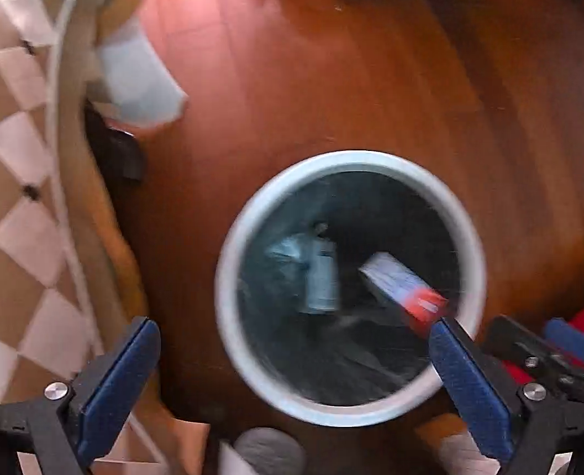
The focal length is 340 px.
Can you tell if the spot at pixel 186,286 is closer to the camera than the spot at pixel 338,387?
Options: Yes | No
No
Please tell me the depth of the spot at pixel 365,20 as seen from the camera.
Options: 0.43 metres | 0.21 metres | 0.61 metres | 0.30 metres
0.61 metres
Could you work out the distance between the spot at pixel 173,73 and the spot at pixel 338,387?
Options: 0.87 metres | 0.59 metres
0.59 metres
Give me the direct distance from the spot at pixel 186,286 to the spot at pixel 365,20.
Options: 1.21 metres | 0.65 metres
0.65 metres
